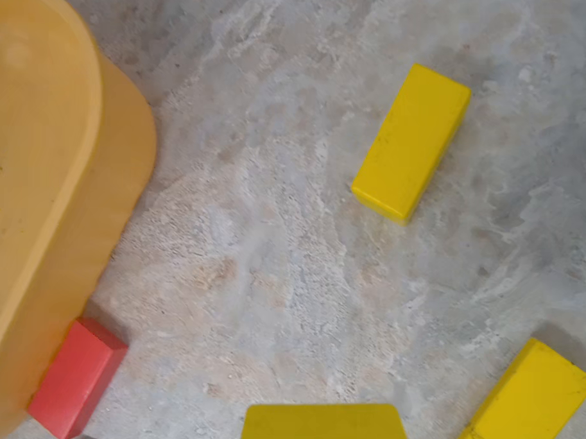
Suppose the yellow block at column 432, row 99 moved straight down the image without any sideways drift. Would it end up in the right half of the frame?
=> yes
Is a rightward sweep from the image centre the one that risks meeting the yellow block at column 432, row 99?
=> yes
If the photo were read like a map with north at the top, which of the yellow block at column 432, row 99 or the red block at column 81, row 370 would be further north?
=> the yellow block
